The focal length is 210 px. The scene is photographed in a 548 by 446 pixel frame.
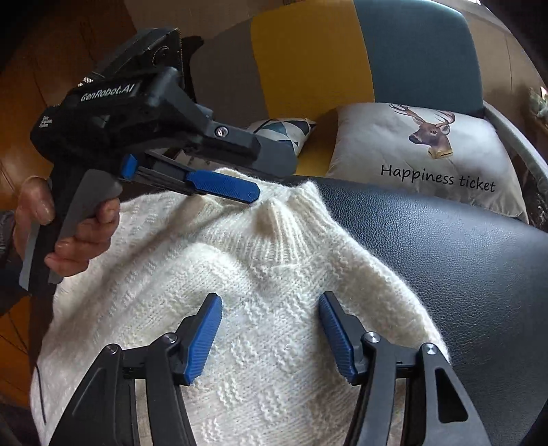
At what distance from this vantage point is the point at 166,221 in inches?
7.81

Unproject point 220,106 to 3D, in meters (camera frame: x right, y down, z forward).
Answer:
(-0.204, -0.547, 0.737)

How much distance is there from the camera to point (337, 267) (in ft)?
0.394

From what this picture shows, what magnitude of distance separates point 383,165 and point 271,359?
406 mm

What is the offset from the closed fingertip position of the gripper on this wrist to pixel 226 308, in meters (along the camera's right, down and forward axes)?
(-0.027, 0.006, -0.008)

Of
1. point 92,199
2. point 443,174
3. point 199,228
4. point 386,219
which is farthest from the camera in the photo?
point 443,174

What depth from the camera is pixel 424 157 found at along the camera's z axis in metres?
0.311

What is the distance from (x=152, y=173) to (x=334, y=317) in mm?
157

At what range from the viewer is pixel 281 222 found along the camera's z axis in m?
0.144

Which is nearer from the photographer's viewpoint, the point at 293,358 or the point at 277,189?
the point at 293,358

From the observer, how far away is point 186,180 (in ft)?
0.536

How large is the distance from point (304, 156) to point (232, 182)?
45.9cm

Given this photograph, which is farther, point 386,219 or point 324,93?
point 324,93

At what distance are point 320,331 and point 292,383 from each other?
3.2 cm

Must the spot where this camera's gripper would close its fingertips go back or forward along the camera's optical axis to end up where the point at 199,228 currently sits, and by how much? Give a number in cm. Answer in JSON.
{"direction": "forward", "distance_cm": 4.4}

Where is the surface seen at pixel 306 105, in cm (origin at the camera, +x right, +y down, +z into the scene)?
(12.0, -42.7, 57.3)

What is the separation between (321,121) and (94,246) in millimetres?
674

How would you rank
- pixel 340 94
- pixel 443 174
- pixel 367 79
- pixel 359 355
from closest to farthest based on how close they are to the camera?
pixel 359 355, pixel 443 174, pixel 367 79, pixel 340 94

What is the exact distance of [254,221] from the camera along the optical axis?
6.22 inches

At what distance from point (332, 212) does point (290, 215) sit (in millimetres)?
41

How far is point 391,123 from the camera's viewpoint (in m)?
0.356

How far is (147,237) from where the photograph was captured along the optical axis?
19.5 centimetres

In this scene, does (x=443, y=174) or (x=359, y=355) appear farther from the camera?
(x=443, y=174)

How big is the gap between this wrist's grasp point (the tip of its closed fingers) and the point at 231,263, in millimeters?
35

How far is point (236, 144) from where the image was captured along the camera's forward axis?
9.1cm

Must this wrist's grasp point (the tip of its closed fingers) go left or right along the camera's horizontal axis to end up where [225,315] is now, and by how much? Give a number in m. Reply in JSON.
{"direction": "left", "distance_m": 0.027}

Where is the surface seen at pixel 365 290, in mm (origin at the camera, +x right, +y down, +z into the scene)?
(53, 29, 105)
